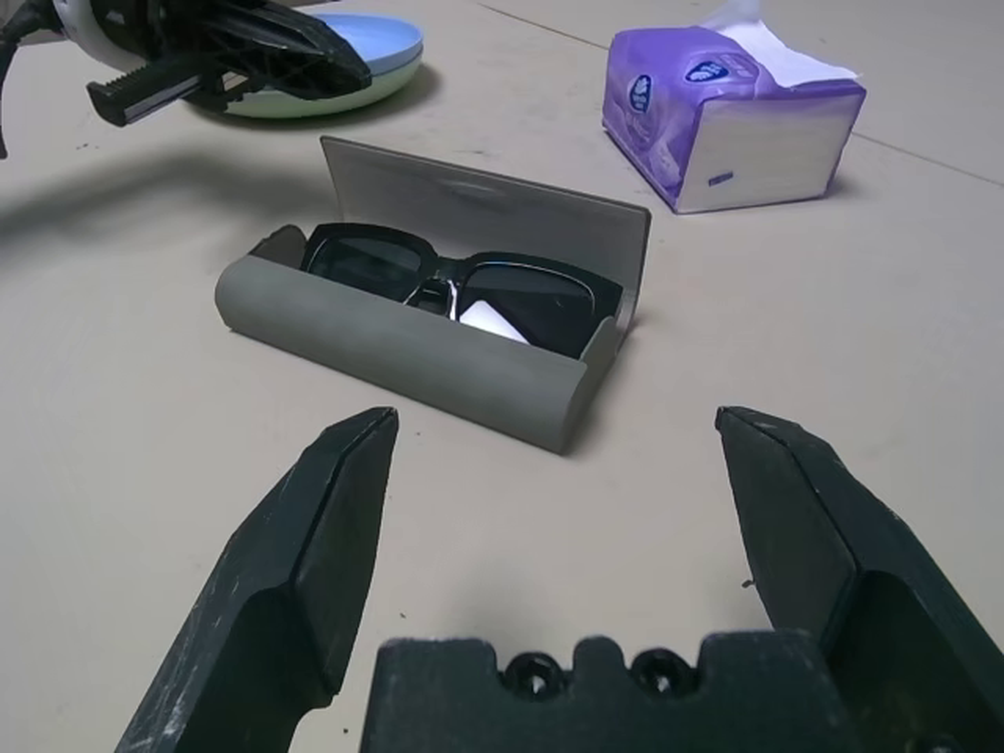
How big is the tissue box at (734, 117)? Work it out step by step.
Physical span ≈ 14.1 cm
Edge pixels: (604, 123), (857, 113)
Span in the image = √((857 - 604)² + (123 - 113)²) = 253 px
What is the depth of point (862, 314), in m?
0.267
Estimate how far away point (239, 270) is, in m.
0.243
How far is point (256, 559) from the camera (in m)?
0.078
